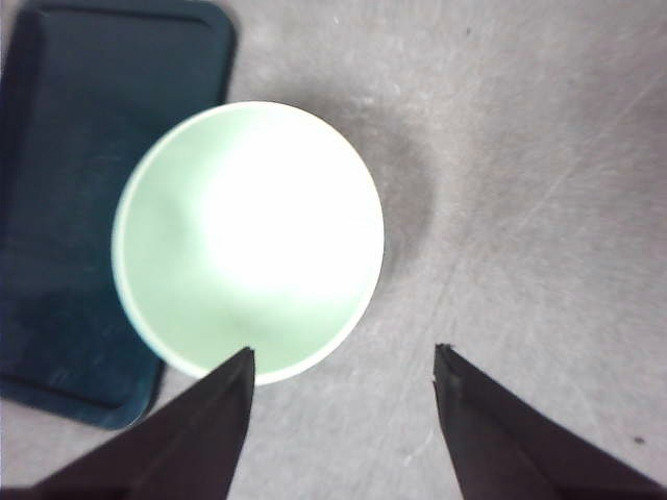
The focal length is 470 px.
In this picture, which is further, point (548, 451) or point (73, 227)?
point (73, 227)

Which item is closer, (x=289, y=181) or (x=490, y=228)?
(x=490, y=228)

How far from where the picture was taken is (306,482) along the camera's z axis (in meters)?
0.266

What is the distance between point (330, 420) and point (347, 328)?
0.267 feet

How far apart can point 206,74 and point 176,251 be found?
0.113 meters

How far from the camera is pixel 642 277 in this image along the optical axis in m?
0.245

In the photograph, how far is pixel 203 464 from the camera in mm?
88

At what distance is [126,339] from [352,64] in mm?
216

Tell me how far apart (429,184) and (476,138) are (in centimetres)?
3.7

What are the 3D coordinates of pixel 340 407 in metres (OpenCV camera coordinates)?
(-0.001, 0.090, 0.267)

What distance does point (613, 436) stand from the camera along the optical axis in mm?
241

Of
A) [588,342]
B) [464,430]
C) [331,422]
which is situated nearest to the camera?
[464,430]

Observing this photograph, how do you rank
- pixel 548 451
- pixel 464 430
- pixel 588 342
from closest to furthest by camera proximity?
pixel 548 451 → pixel 464 430 → pixel 588 342

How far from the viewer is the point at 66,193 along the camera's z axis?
0.995ft

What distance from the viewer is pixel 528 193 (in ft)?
0.850

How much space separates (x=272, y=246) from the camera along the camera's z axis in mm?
283

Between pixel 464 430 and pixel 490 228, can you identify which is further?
pixel 490 228

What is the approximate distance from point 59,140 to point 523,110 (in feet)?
0.944

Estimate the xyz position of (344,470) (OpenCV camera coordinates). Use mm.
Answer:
(1, 123, 263)

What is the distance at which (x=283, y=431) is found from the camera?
0.272m

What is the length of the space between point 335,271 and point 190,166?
0.100 m

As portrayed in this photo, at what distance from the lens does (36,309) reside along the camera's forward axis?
30.0 centimetres

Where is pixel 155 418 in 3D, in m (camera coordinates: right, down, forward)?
(-0.034, 0.031, 0.087)
